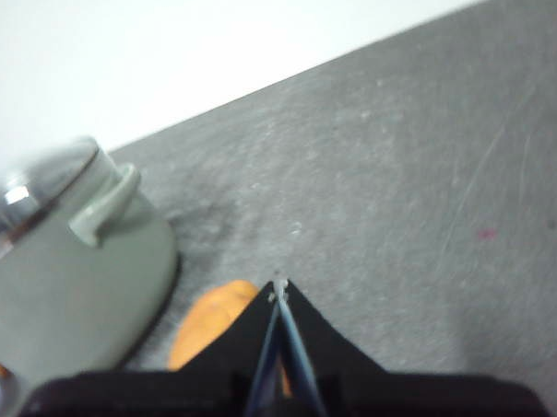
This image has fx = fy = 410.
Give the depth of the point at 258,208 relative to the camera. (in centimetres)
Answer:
About 44.4cm.
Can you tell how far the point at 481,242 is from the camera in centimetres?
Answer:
About 27.1cm.
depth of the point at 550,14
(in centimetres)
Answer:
About 48.3cm.
